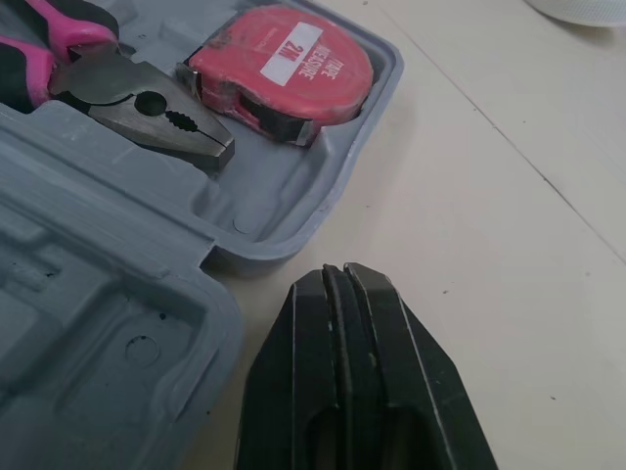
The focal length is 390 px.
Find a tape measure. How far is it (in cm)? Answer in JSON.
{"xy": [285, 64], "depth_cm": 13.2}
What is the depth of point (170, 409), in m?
0.07
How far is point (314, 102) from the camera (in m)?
0.13
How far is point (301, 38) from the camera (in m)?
0.14
